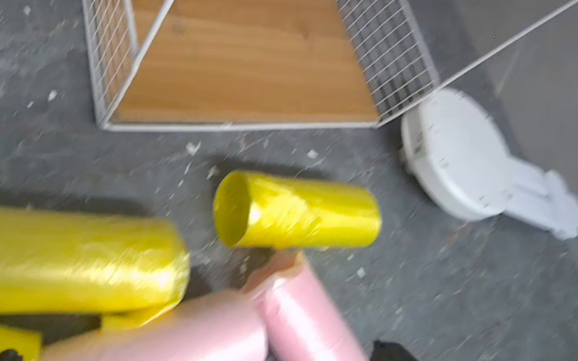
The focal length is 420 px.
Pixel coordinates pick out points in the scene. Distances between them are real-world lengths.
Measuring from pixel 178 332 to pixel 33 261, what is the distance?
0.086m

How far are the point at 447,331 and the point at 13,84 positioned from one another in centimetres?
41.6

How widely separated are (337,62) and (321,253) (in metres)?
0.196

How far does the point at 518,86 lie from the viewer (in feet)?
2.356

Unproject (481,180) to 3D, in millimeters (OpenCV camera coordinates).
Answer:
(179, -3, 453)

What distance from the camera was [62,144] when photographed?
258 millimetres

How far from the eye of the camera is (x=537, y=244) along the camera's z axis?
57.9cm

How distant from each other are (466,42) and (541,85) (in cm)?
12.0

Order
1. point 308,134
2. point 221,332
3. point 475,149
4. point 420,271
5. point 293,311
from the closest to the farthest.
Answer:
point 221,332 → point 293,311 → point 308,134 → point 420,271 → point 475,149

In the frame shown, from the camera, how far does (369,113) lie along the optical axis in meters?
0.455

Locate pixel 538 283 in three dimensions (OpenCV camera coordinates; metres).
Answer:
(0.270, 0.104, 0.550)

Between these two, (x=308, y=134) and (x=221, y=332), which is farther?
(x=308, y=134)

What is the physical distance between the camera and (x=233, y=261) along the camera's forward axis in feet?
1.027

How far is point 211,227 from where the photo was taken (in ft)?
1.019

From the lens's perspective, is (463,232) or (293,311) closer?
(293,311)

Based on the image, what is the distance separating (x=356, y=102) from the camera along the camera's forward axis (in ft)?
1.475

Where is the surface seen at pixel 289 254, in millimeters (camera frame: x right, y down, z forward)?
(-3, 50, 318)

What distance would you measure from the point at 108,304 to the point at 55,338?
45 mm

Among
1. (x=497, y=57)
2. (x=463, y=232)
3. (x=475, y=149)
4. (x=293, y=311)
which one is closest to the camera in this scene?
(x=293, y=311)

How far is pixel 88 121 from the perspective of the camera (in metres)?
0.275

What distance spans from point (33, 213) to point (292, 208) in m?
0.167

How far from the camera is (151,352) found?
214 millimetres
